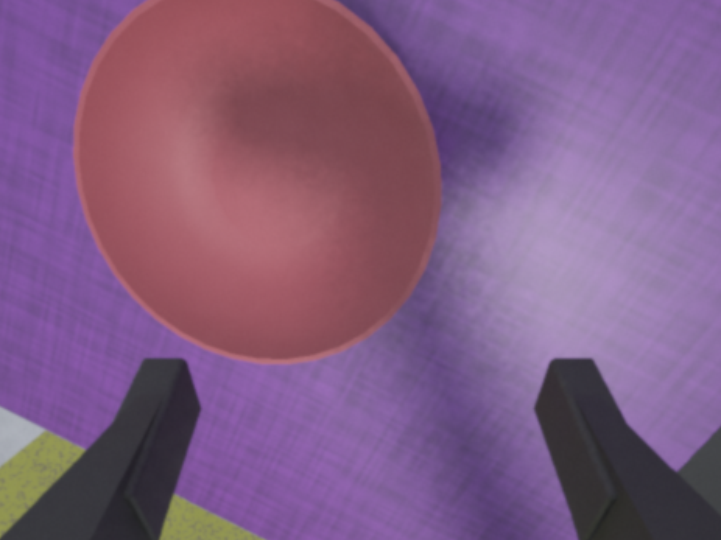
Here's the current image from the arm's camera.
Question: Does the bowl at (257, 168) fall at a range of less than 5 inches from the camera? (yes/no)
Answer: No

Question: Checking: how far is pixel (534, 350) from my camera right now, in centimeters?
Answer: Roughly 27.4 centimeters

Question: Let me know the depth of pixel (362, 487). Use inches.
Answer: Roughly 13.0 inches

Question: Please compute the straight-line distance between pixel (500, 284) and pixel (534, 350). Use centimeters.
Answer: Roughly 4.5 centimeters

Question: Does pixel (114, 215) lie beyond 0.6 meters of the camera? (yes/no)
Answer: No

